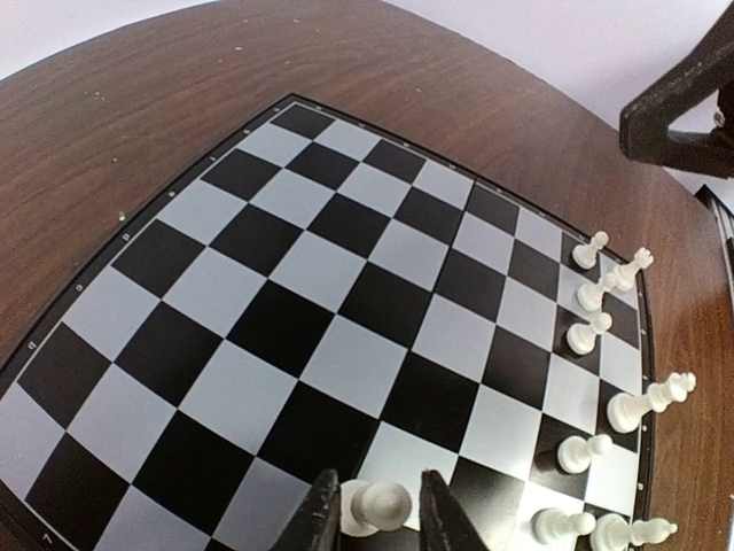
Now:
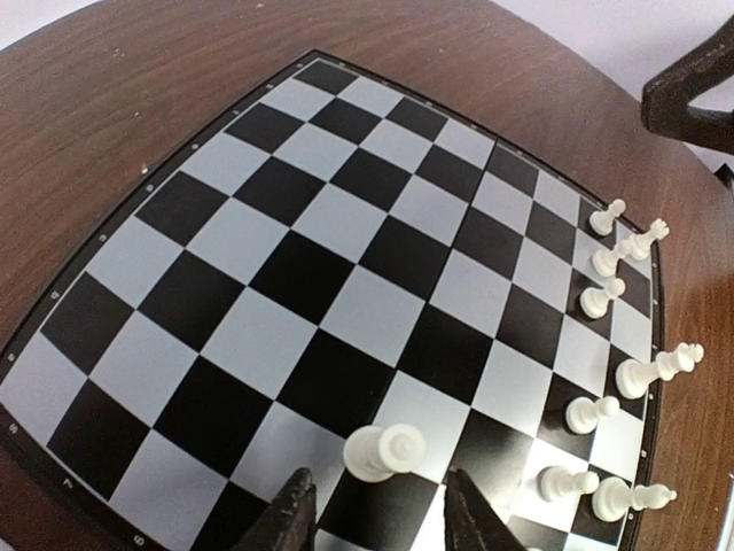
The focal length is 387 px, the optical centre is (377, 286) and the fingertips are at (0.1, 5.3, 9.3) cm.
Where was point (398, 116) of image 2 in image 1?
[375, 159]
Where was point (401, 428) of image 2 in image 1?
[388, 483]
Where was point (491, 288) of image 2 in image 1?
[475, 332]
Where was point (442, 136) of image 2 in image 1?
[420, 177]
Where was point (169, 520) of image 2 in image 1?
out of view
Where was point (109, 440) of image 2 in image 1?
[88, 495]
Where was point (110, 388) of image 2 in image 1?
[88, 442]
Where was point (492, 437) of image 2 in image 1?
[482, 484]
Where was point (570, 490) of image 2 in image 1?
[566, 532]
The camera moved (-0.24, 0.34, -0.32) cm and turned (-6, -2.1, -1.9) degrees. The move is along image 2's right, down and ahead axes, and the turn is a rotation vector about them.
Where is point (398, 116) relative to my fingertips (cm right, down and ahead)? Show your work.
In image 1: (375, 159)
Lens distortion: small
Without the rotation = (375, 159) rotated by (6, 2.1, 1.9) degrees = (394, 112)
Parallax in x = 394 - 398 = -4 px, too small to triangulate
Depth by eye: about 20.9 cm
Right of the camera: about 1.2 cm
Down from the camera: about -9.8 cm
Offset = (right, down, depth) - fingertips = (1.2, -9.8, 20.9) - (0.1, 5.3, 9.3) = (1.1, -15.1, 11.6) cm
Would closing now pinch that exact spot? no
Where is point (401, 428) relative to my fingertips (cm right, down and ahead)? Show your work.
In image 1: (388, 483)
Lens distortion: too large to triangulate
Depth by eye: about 9.2 cm
Right of the camera = (x - centre x) * depth / focal length = (401 - 377) * 9.2 / 387 = 0.6 cm
Down from the camera = (y - centre y) * depth / focal length = (428 - 286) * 9.2 / 387 = 3.4 cm
Offset = (right, down, depth) - fingertips = (0.6, 3.4, 9.2) - (0.1, 5.3, 9.3) = (0.5, -1.9, -0.1) cm
Would closing now pinch that exact spot? maybe
